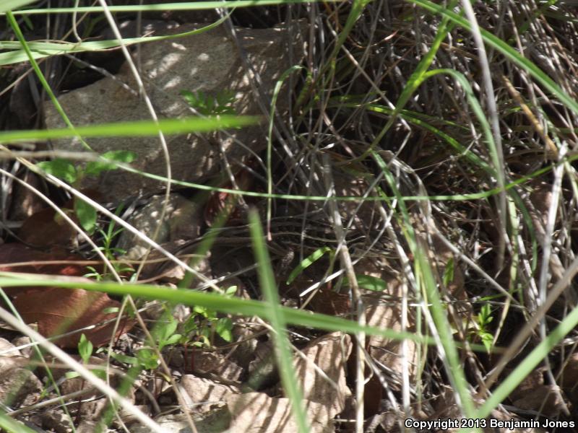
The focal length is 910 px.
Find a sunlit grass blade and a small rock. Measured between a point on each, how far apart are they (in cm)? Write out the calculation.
Sunlit grass blade: at (307, 263), depth: about 54.3 cm
Small rock: at (163, 91), depth: about 61.6 cm
Offset in the image plane: about 14.9 cm
Depth offset = 61.6 - 54.3 = 7.3 cm
Total distance = sqrt(offset in the image plane^2 + depth offset^2) = sqrt(14.9^2 + 7.3^2) = 16.6 cm
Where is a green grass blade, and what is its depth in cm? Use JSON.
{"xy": [41, 76], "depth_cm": 45.3}
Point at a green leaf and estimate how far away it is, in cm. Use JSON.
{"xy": [109, 166], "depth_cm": 52.8}
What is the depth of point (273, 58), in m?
0.625
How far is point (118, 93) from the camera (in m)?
0.617
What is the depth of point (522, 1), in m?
0.584
